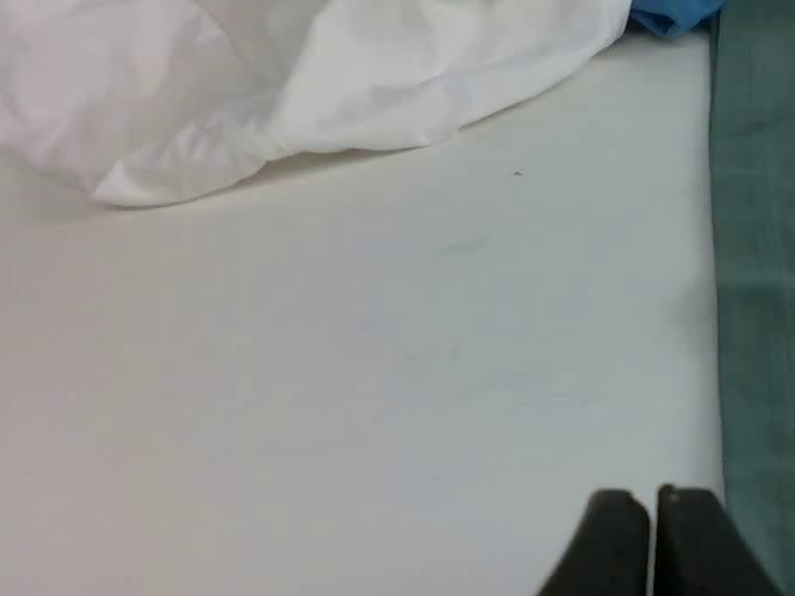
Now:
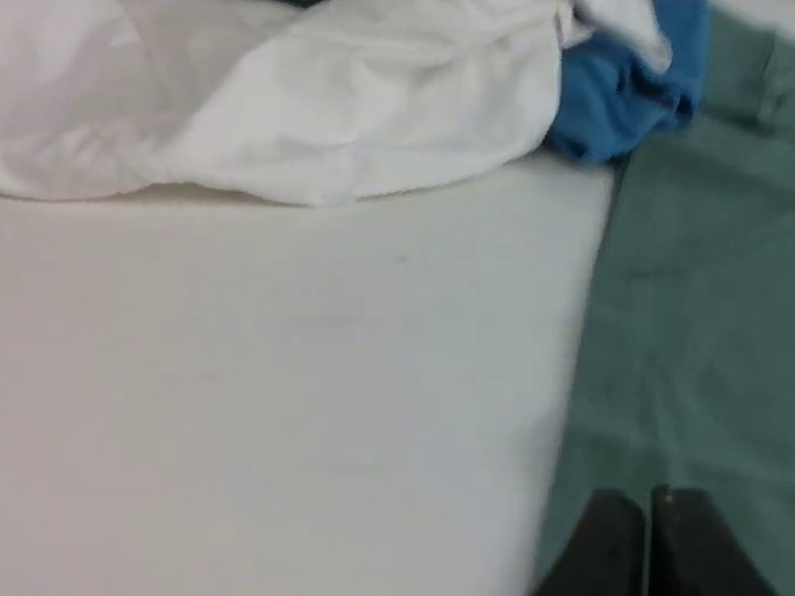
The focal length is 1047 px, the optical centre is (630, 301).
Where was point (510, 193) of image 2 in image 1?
[608, 83]
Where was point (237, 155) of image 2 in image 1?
[336, 113]
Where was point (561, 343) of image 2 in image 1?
[694, 210]
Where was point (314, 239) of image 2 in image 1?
[429, 175]
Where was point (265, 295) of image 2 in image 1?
[396, 237]
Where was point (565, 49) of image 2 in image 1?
out of view
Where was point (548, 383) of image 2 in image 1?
[689, 251]
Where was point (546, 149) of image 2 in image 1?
[632, 31]
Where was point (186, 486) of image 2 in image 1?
[363, 422]
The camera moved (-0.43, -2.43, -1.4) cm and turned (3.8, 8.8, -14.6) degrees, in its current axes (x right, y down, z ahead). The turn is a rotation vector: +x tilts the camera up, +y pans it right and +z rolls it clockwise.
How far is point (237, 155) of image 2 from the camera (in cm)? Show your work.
Match in image 1: (336, 113)
Lens distortion: small
Corrected for the turn = (336, 113) rotated by (-3.8, -8.8, 14.6) degrees = (212, 84)
Parallax in y = 84 - 155 = -71 px
Pixels from centre = 84 - 301 = -217 px
Depth = (focal length * move down - pixels from centre * move ahead) / parallax = (1047 * (-2.43) - (-217) * (-1.4)) / (-71) = (-2544.21 - 303.8) / (-71) = -2848.01 / (-71) = 40.1 cm
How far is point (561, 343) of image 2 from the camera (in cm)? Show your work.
Match in image 1: (694, 210)
Lens distortion: small
Corrected for the turn = (694, 210) rotated by (-3.8, -8.8, 14.6) degrees = (547, 278)
Parallax in y = 278 - 343 = -65 px
Pixels from centre = 278 - 301 = -23 px
Depth = (focal length * move down - pixels from centre * move ahead) / parallax = (1047 * (-2.43) - (-23) * (-1.4)) / (-65) = (-2544.21 - 32.2) / (-65) = -2576.41 / (-65) = 39.6 cm
